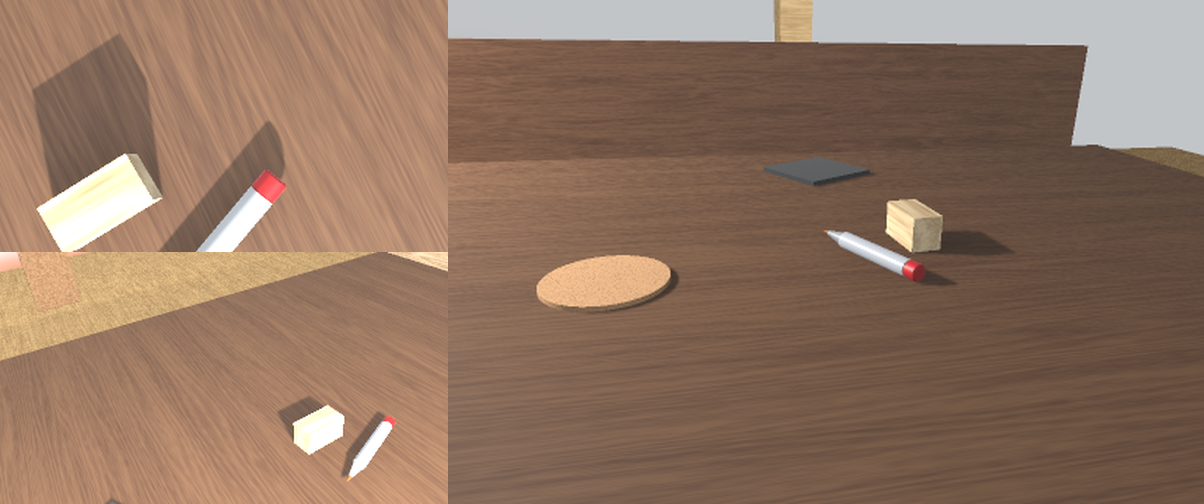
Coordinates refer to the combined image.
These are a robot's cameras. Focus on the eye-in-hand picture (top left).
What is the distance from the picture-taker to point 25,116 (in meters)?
0.484

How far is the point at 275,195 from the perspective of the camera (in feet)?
1.497

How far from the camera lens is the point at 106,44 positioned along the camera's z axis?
1.579 ft

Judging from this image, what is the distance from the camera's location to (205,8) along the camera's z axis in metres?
0.477

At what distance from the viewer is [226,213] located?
0.471 meters

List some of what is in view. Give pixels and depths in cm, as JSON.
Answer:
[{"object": "marker", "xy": [237, 223], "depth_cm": 45.4}, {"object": "block", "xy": [100, 203], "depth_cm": 44.4}]

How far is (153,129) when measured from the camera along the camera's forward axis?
1.563 feet
